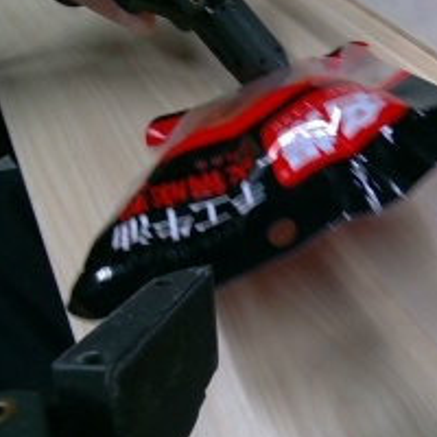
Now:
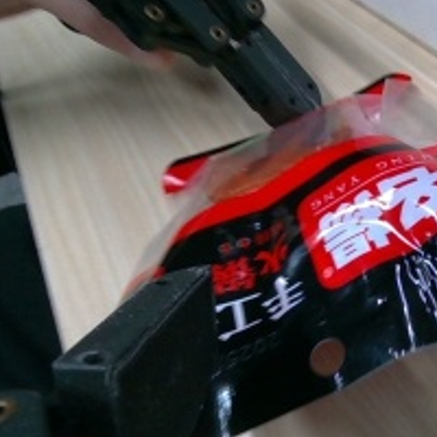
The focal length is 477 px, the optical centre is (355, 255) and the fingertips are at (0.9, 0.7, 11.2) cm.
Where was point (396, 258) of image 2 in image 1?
[339, 158]
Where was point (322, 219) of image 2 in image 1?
[281, 137]
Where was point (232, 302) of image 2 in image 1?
[206, 205]
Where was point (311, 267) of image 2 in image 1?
[271, 172]
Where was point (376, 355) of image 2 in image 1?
[320, 227]
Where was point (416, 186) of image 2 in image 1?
[356, 106]
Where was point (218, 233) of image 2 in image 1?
[194, 156]
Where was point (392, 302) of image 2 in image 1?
[333, 190]
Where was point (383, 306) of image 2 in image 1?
[327, 193]
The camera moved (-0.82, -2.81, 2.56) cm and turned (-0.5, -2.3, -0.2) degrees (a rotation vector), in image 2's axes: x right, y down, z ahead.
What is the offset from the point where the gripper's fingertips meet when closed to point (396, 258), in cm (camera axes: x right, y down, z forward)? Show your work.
Match in image 1: (339, 158)
Lens distortion: small
Corrected for the turn = (339, 158) rotated by (0.5, 2.3, 0.2) degrees = (358, 154)
Shift in y = 154 - 258 = -104 px
Pixels from centre = 154 - 255 = -101 px
Depth = (focal length × move down - pixels from centre × move ahead) / shift = (477 × (-2.81) - (-101) × 2.56) / (-104) = (-1340.37 - (-258.56)) / (-104) = -1081.81 / (-104) = 10.4 cm
Right of the camera = (x - centre x) × depth / focal length = (396 - 355) × 10.4 / 477 = 0.9 cm
Down from the camera = (y - centre y) × depth / focal length = (258 - 255) × 10.4 / 477 = 0.1 cm
Offset = (right, down, depth) - fingertips = (0.9, 0.1, 10.4) - (0.9, 0.7, 11.2) = (0.0, -0.6, -0.8) cm
Is that point where the fingertips would close? yes
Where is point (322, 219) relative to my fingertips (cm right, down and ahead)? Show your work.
Match in image 1: (281, 137)
Lens distortion: small
Corrected for the turn = (281, 137) rotated by (0.5, 2.3, 0.2) degrees = (301, 133)
Shift in y = 133 - 219 = -86 px
Pixels from centre = 133 - 255 = -122 px
Depth = (focal length × move down - pixels from centre × move ahead) / shift = (477 × (-2.81) - (-122) × 2.56) / (-86) = (-1340.37 - (-312.32)) / (-86) = -1028.05 / (-86) = 12.0 cm
Right of the camera = (x - centre x) × depth / focal length = (322 - 355) × 12.0 / 477 = -0.8 cm
Down from the camera = (y - centre y) × depth / focal length = (219 - 255) × 12.0 / 477 = -0.9 cm
Offset = (right, down, depth) - fingertips = (-0.8, -0.9, 12.0) - (0.9, 0.7, 11.2) = (-1.7, -1.6, 0.8) cm
Is that point where the fingertips would close? maybe
